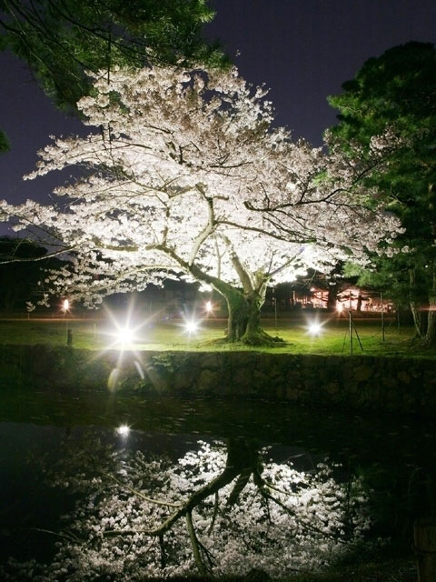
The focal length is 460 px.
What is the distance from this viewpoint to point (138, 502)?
5.98 meters

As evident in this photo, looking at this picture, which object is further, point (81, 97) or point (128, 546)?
point (81, 97)

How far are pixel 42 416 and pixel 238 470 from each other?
5.30m

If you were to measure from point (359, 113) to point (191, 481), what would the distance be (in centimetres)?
1112

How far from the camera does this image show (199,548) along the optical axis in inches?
190

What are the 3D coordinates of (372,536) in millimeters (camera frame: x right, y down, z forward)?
(1721, 2730, 5086)

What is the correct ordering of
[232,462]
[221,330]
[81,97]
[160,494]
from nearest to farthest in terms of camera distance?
[160,494] → [232,462] → [81,97] → [221,330]

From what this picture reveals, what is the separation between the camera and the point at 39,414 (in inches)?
414

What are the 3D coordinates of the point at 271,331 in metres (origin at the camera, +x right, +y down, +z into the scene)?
(2.48, 1.89, 21.36)

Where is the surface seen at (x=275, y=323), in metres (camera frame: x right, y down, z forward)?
(3.24, 1.81, 25.69)

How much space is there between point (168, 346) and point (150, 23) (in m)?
10.6

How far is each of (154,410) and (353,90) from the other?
10388mm

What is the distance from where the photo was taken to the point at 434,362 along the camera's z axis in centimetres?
1092

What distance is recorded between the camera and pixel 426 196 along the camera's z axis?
12.1 meters

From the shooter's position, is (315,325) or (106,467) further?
(315,325)

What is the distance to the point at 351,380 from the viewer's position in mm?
11562

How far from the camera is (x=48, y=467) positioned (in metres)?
7.15

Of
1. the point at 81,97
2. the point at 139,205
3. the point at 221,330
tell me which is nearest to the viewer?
the point at 81,97

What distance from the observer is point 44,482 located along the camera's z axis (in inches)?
257

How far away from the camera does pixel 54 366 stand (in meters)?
14.0

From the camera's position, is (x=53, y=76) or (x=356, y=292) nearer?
(x=53, y=76)

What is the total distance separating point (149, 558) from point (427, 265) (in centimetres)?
1120

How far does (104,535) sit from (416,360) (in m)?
8.68
